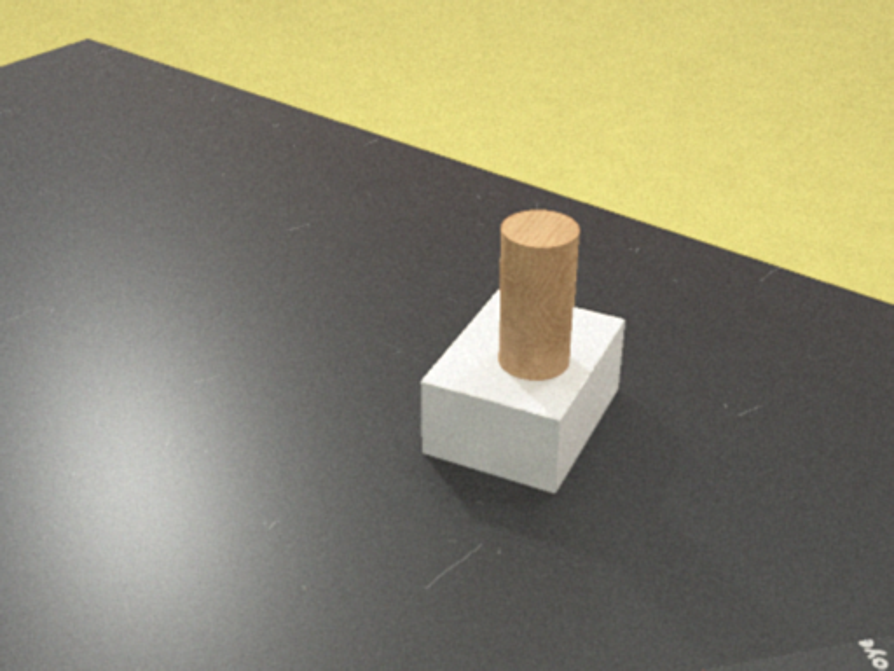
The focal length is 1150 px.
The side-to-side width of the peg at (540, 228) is 3 centimeters.
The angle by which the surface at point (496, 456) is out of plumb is 0°.
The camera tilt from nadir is 57°.
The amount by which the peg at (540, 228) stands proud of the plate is 6 centimeters.
